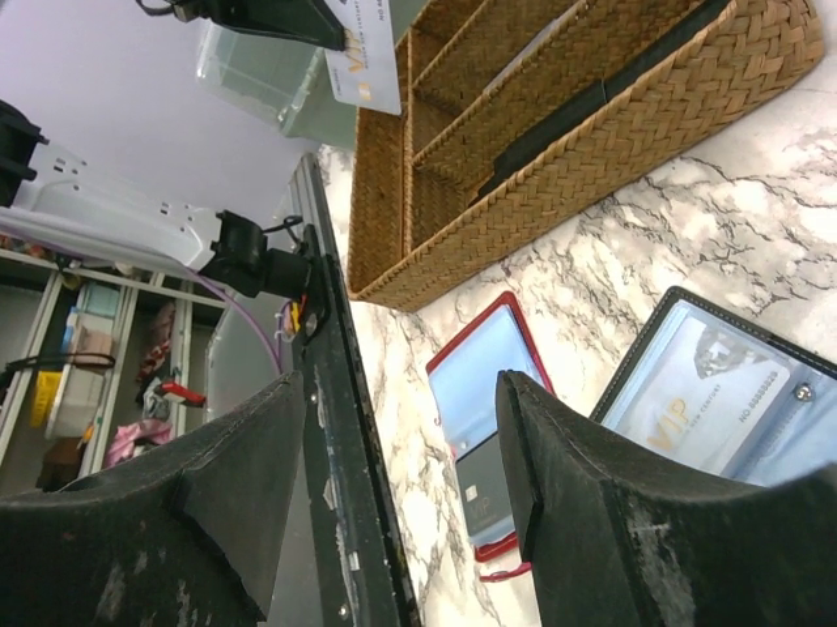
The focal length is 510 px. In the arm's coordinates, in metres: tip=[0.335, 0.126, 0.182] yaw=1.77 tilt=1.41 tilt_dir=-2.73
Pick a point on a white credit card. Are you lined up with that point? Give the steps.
White credit card: pixel (361, 71)
Where the gripper would land if lowered vertically: (687, 443)
Error right in the image ≈ -0.084 m
Error up in the image ≈ 0.232 m
Image right, in the arm's axes = (cos(yaw), sin(yaw)) = (cos(1.77), sin(1.77)) = (-0.198, 0.980)
Image up, in the arm's axes = (-sin(yaw), cos(yaw)) = (-0.980, -0.198)
Move = error right · image right + error up · image up = -0.084 · (-0.198, 0.980) + 0.232 · (-0.980, -0.198) = (-0.211, -0.128) m
Target = tip + move = (0.335, 0.126) + (-0.211, -0.128) = (0.124, -0.002) m
Distance to move = √((-0.211)² + (-0.128)²) = 0.247 m
Lined up (within 0.02 m)? 0.247 ≥ 0.02, so no
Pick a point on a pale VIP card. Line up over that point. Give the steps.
Pale VIP card: pixel (710, 388)
Where the gripper would land if lowered vertically: (687, 443)
Error right in the image ≈ 0.016 m
Error up in the image ≈ 0.022 m
Image right, in the arm's axes = (cos(yaw), sin(yaw)) = (cos(1.77), sin(1.77)) = (-0.198, 0.980)
Image up, in the arm's axes = (-sin(yaw), cos(yaw)) = (-0.980, -0.198)
Move = error right · image right + error up · image up = 0.016 · (-0.198, 0.980) + 0.022 · (-0.980, -0.198) = (-0.025, 0.011) m
Target = tip + move = (0.335, 0.126) + (-0.025, 0.011) = (0.310, 0.137) m
Distance to move = √((-0.025)² + 0.011²) = 0.027 m
Lined up before the move (within 0.02 m)? 0.027 ≥ 0.02, so no
